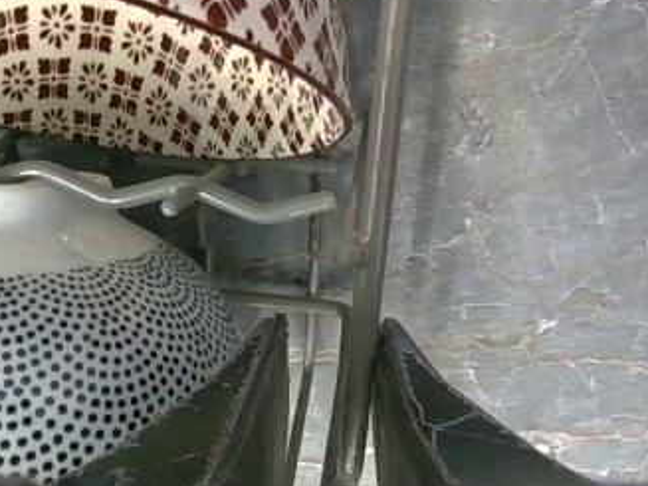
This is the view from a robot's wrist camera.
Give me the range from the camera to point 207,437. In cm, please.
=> 8.8
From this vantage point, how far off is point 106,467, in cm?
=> 7.9
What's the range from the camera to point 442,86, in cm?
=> 20.0
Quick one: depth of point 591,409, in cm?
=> 23.3
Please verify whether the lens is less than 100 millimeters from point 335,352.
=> no
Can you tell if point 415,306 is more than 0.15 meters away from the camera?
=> yes
